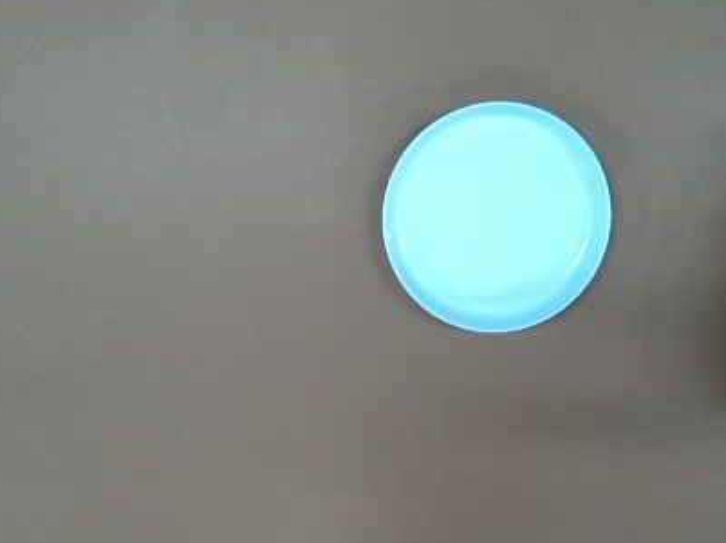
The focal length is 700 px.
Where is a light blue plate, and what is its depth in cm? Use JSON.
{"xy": [497, 204], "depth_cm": 57.7}
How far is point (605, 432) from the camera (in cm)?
62.1
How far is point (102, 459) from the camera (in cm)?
64.8
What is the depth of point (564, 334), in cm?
60.4
